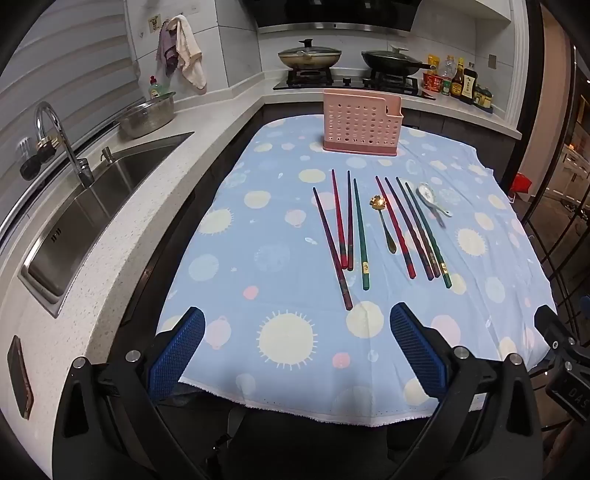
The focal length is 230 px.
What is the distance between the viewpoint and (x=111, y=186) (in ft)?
1.89

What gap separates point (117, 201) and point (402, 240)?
850 mm

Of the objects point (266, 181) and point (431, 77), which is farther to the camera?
point (431, 77)

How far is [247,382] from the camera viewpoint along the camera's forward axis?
205 mm

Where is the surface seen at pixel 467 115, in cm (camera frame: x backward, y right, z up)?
(-67.8, 77.1, 55.7)

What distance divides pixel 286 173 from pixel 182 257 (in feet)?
0.86

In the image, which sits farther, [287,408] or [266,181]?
[266,181]

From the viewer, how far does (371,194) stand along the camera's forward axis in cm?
39.5

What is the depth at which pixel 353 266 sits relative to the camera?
296 mm

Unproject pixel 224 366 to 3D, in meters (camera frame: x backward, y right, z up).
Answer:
(-0.217, -0.079, -0.142)

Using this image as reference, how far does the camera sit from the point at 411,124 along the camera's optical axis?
80.3cm

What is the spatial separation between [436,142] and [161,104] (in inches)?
37.73

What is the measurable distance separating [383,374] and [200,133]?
659 mm

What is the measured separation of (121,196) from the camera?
622 millimetres

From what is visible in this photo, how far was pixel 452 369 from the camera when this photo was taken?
5.5cm

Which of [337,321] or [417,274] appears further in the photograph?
[417,274]

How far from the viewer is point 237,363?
8.63 inches
